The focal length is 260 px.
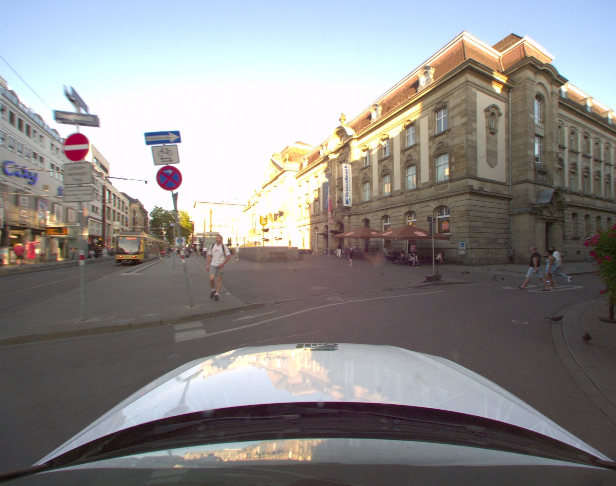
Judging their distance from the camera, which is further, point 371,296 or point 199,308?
point 371,296

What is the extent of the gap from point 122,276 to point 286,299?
359 inches

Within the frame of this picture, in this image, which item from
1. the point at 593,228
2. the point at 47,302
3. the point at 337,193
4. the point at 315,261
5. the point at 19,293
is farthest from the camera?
the point at 337,193

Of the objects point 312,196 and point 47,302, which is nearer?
point 47,302

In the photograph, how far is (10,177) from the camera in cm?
3080

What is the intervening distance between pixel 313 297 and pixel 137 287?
6.57m

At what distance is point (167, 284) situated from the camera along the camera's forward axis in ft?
34.0

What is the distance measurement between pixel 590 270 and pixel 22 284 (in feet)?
61.2

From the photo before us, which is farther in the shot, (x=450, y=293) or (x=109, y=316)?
(x=450, y=293)

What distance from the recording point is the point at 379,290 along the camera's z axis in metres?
9.39

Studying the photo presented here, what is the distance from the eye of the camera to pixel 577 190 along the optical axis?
1133 inches

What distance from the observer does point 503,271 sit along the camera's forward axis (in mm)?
17690

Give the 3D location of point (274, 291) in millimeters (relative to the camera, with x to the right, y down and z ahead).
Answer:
(-1152, 1665, 8982)

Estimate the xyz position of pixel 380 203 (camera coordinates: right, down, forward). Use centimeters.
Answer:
(902, -481, 3174)

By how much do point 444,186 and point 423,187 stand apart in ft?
7.98

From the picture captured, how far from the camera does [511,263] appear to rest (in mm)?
22688

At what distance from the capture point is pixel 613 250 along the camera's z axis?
9.93 ft

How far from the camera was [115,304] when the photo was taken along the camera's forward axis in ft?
22.5

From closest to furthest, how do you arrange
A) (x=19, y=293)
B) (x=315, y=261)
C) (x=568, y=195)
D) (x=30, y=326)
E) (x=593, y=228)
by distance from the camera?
(x=593, y=228)
(x=30, y=326)
(x=19, y=293)
(x=315, y=261)
(x=568, y=195)

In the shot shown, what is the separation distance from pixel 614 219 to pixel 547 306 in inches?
184

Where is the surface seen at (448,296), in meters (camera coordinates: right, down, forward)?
(4.49, 1.69, 8.09)

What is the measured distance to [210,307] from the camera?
6.29 metres

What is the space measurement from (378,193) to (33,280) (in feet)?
101
